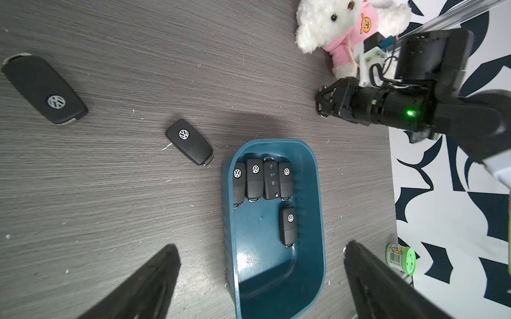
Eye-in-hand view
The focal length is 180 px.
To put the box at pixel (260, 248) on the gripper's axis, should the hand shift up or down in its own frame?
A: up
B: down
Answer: B
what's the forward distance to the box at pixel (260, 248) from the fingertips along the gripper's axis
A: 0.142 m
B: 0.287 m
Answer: A
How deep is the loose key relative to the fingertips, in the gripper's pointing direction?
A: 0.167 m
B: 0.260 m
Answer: A
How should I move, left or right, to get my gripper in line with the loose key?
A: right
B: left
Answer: B
